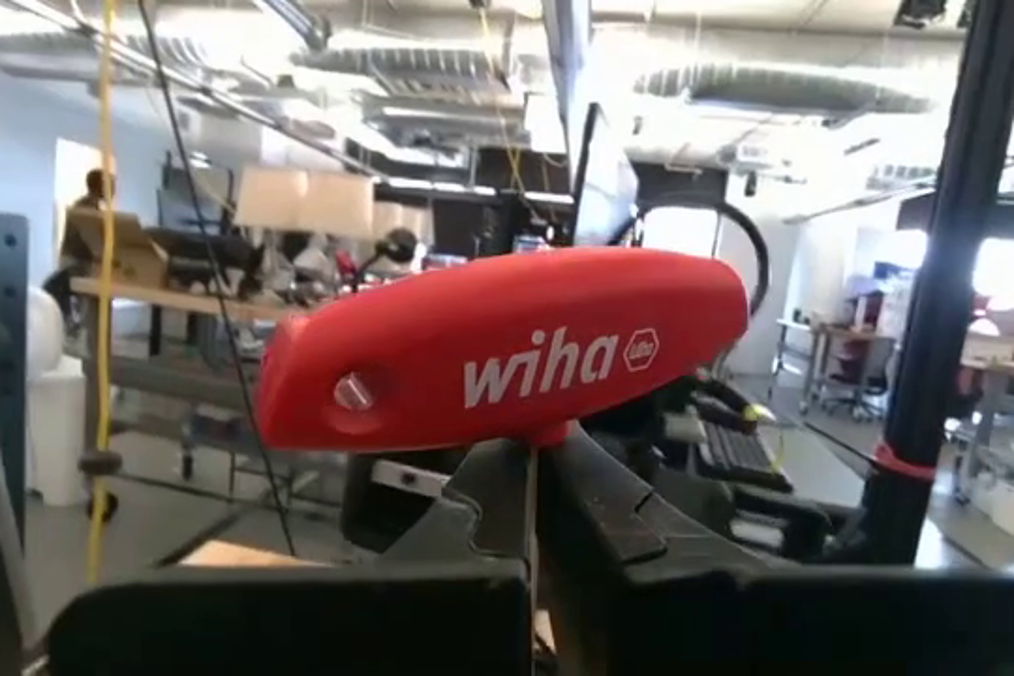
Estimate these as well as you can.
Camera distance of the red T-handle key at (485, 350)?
8.0 centimetres, roughly.
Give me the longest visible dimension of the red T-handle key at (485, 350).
7.2 centimetres.
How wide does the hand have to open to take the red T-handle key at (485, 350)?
roughly 2.6 centimetres
